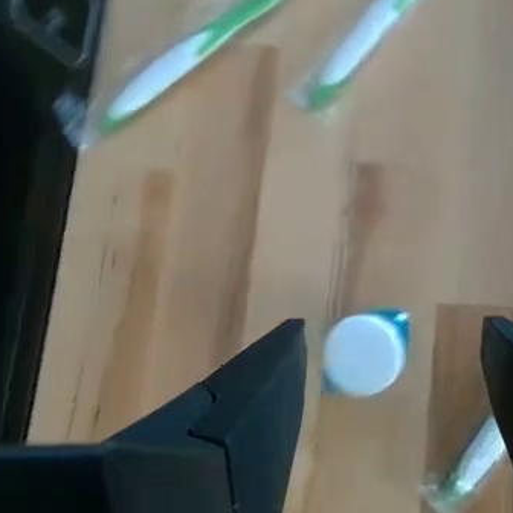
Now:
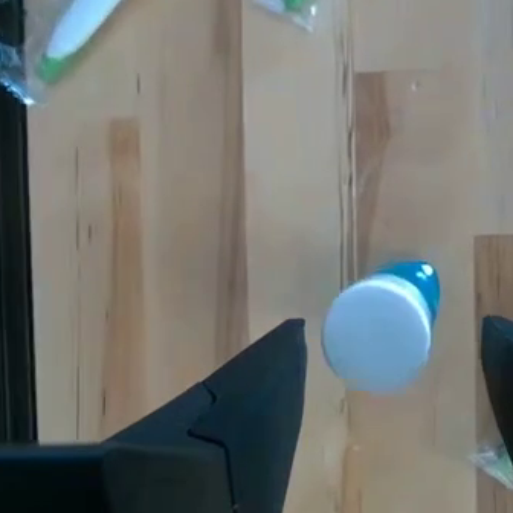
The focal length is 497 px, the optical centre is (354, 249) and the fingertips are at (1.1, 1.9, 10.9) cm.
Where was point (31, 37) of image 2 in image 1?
[96, 98]
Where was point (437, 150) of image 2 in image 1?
[415, 232]
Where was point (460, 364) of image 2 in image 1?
[416, 406]
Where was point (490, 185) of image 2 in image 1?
[454, 263]
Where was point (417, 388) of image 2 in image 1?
[378, 424]
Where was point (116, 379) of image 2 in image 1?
[114, 393]
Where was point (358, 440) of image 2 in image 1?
[322, 466]
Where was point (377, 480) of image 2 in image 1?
[336, 505]
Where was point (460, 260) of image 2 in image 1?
[425, 318]
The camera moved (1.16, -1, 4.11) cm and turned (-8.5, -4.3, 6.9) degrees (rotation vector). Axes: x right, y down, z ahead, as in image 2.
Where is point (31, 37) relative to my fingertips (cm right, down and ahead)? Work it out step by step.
Match in image 1: (96, 98)
Lens distortion: small
With the camera's turn undone = (96, 98) rotated by (8.5, 4.3, -6.9) degrees = (109, 52)
Shift in x = 109 - 31 = 78 px
Pixels from centre = 109 - 354 = -245 px
Depth = (focal length * move right - pixels from centre * move ahead) / shift = (497 * 1.16 - (-245) * 4.11) / 78 = (576.52 - (-1006.95)) / 78 = 1583.47 / 78 = 20.3 cm
Right of the camera ≈ -13.4 cm
Down from the camera ≈ -8.9 cm
Offset = (right, down, depth) - fingertips = (-13.4, -8.9, 20.3) - (1.1, 1.9, 10.9) = (-14.5, -10.8, 9.4) cm
Would closing now pinch that exact spot? no
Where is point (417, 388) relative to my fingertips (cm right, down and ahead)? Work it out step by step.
Match in image 1: (378, 424)
Lens distortion: small
With the camera's turn undone = (378, 424) rotated by (8.5, 4.3, -6.9) degrees = (430, 340)
Shift in y = 340 - 388 = -48 px
Pixels from centre = 340 - 249 = 91 px
Depth = (focal length * move down - pixels from centre * move ahead) / shift = (497 * (-1) - 91 * 4.11) / (-48) = (-497 - 374.01) / (-48) = -871.01 / (-48) = 18.1 cm
Right of the camera = (x - centre x) * depth / focal length = (417 - 354) * 18.1 / 497 = 2.3 cm
Down from the camera = (y - centre y) * depth / focal length = (388 - 249) * 18.1 / 497 = 5.1 cm
Offset = (right, down, depth) - fingertips = (2.3, 5.1, 18.1) - (1.1, 1.9, 10.9) = (1.2, 3.2, 7.2) cm
Would closing now pinch that exact spot? no
